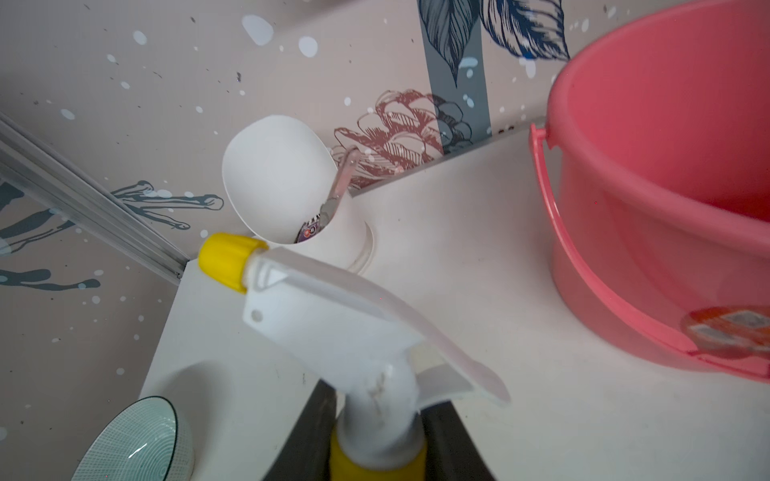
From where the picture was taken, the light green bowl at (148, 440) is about 28.7 cm away.
